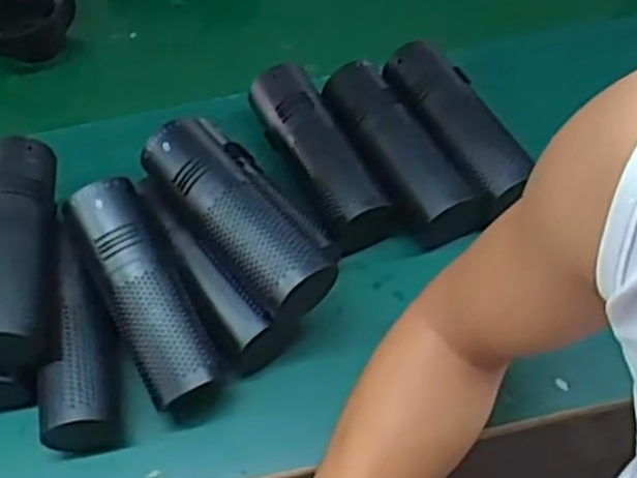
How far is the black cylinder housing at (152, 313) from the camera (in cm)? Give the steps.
Endpoints: (92, 183), (201, 412)
Physical size ≈ 18.0 cm
Apparent size = √((201 − 92)² + (412 − 183)²) = 254 px
Focal length ≈ 830 px
Depth = focal length × physical size / apparent size = 830 × 18.0 / 254 = 58.8 cm
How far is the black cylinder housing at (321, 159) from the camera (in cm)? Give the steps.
Endpoints: (263, 71), (374, 243)
Physical size ≈ 16.5 cm
Apparent size = √((374 − 263)² + (243 − 71)²) = 205 px
Depth = focal length × physical size / apparent size = 830 × 16.5 / 205 = 66.8 cm
